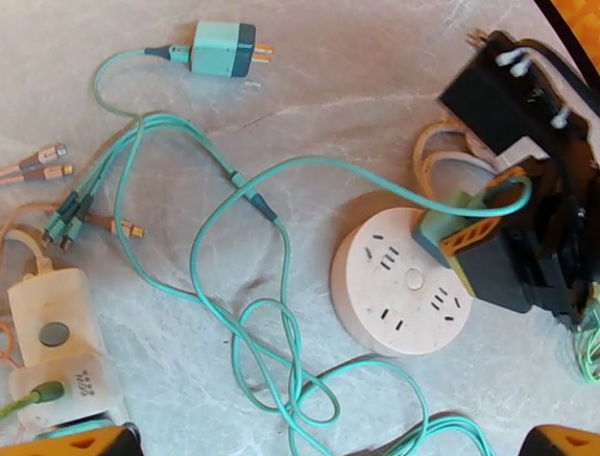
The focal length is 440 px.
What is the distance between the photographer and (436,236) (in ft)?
0.92

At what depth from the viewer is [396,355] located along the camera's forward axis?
0.914 feet

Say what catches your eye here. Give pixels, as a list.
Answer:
- teal cables (267, 315)

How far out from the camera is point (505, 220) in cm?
21.6

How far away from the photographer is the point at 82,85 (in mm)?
290

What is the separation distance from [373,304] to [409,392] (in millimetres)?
78

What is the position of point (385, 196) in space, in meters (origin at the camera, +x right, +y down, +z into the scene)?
(0.065, -0.024, 0.332)

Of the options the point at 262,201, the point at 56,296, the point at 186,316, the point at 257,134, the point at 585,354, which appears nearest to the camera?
the point at 56,296

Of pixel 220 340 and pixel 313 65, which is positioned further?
pixel 313 65

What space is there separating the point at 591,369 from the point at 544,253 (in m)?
0.26

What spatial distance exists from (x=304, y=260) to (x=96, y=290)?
0.14 m

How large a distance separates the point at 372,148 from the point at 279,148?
76mm

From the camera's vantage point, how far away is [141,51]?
11.95 inches

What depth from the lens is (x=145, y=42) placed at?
0.32m

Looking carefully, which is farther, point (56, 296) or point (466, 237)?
point (466, 237)

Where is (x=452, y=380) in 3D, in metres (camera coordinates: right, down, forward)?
(0.113, 0.114, 0.301)

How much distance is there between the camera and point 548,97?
0.609 feet

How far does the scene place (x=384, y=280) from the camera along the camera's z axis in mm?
278
